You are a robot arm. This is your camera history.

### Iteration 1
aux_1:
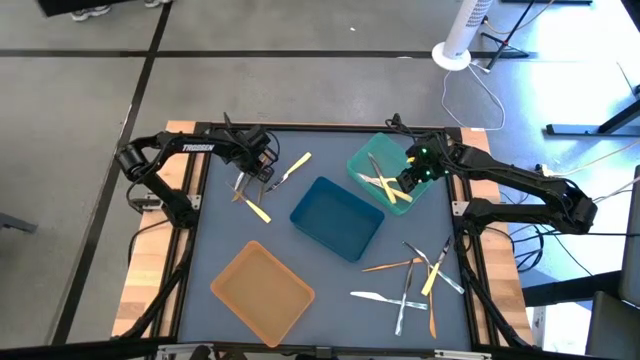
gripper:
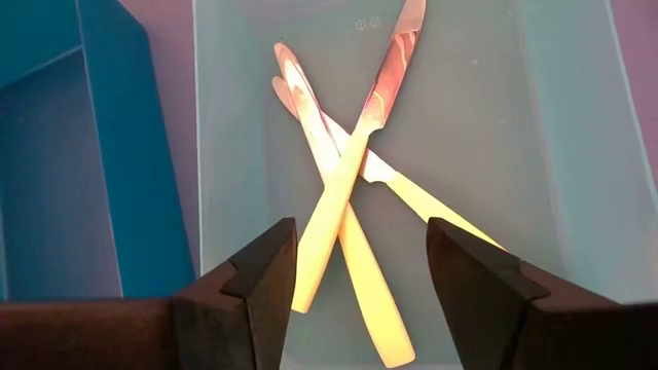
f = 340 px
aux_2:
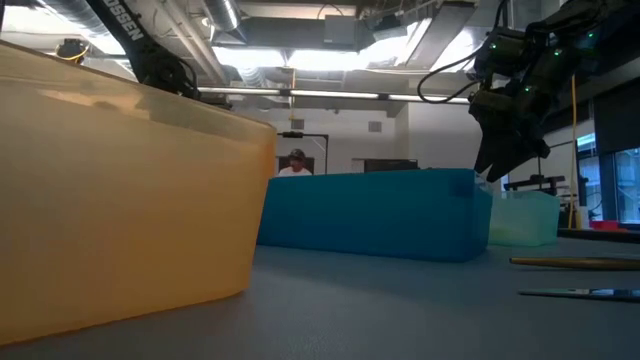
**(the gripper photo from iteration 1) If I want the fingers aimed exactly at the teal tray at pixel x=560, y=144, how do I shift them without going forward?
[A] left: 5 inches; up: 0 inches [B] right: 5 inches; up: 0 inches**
[B] right: 5 inches; up: 0 inches


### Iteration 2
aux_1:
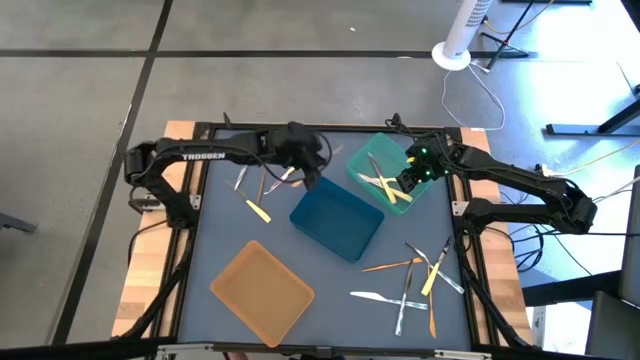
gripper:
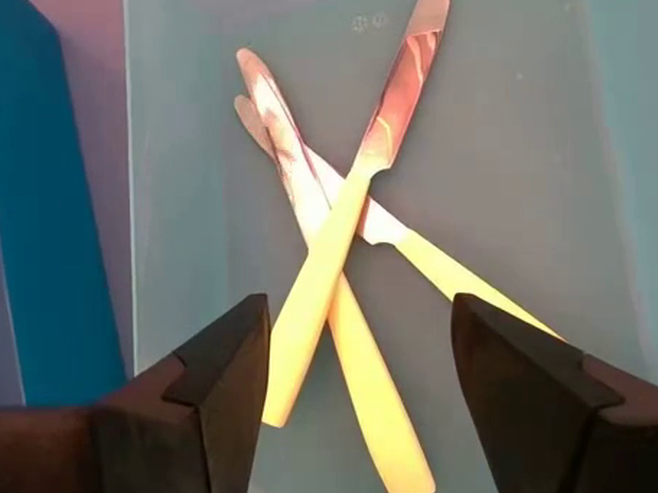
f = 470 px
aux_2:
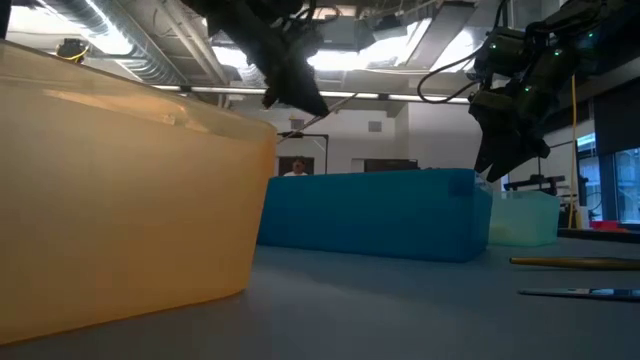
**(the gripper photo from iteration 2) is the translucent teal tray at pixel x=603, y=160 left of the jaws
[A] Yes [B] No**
[B] No

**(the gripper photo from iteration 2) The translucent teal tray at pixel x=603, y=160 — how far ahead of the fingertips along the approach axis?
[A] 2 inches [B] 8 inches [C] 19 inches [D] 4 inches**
[D] 4 inches

